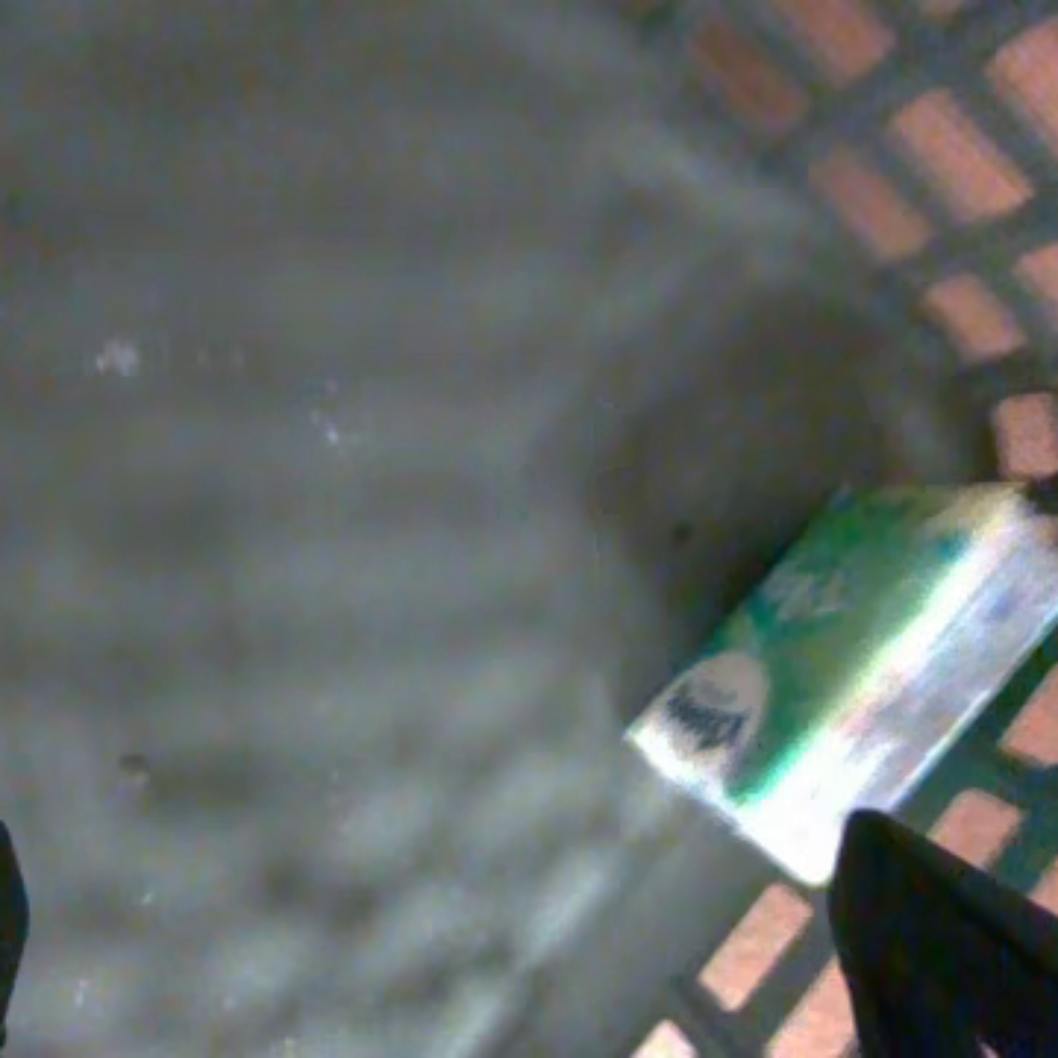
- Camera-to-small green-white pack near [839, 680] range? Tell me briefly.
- Maybe 6.4 inches.
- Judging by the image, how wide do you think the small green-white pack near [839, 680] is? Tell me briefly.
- Best guess: 1.8 inches.
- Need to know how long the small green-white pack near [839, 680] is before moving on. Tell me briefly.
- I'd say 2.9 inches.
